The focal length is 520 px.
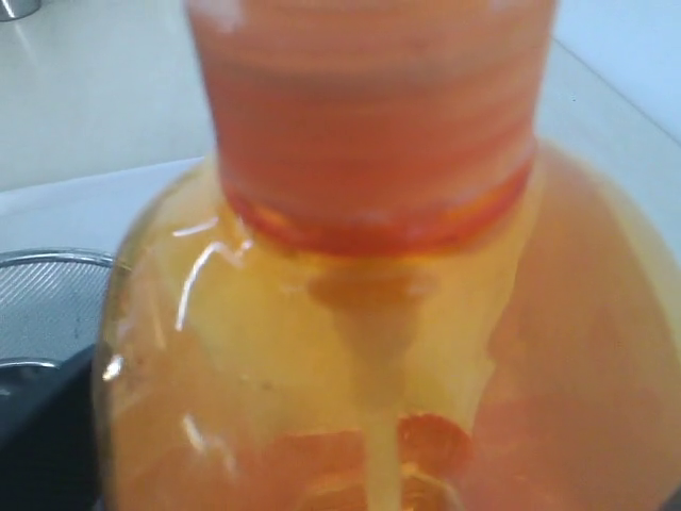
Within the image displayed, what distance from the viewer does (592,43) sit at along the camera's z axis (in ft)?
1.58

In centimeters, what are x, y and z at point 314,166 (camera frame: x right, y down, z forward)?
(-1.9, -5.1, 40.2)

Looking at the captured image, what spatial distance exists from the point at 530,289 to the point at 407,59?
202 mm

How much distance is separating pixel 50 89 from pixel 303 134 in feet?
1.04

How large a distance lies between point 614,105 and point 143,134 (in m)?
0.41

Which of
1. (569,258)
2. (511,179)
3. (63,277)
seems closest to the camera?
(63,277)

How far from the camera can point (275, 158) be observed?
0.41 metres

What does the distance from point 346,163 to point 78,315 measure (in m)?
0.21

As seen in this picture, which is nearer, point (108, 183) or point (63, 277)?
point (63, 277)

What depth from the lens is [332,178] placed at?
401mm

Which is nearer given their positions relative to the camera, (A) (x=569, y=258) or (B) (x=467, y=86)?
(A) (x=569, y=258)

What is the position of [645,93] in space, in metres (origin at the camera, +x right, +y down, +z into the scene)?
(0.246, -0.112, 0.425)

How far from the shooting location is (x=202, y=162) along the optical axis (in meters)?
0.44

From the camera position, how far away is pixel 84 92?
542 millimetres

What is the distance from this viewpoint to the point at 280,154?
407 mm

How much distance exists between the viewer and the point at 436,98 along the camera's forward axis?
16.29 inches

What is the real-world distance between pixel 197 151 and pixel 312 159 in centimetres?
11.4

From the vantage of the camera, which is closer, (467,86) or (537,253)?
(537,253)

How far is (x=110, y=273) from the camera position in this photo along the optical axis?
0.27m

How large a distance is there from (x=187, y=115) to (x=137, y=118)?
0.05m

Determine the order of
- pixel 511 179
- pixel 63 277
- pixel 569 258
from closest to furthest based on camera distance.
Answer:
pixel 63 277
pixel 569 258
pixel 511 179

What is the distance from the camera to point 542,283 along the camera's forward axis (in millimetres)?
314

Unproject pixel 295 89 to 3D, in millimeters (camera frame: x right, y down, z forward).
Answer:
(-34, -110, 403)
